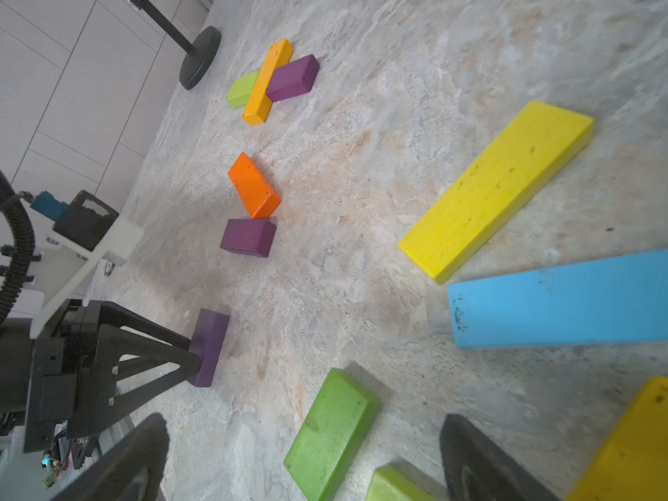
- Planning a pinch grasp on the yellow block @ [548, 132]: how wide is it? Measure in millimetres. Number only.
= 31
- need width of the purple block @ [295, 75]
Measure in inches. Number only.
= 1.5
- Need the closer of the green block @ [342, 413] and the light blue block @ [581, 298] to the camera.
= light blue block
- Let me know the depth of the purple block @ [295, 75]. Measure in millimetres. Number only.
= 286
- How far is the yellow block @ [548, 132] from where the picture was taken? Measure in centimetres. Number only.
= 13.0
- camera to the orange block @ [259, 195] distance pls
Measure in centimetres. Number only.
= 26.6
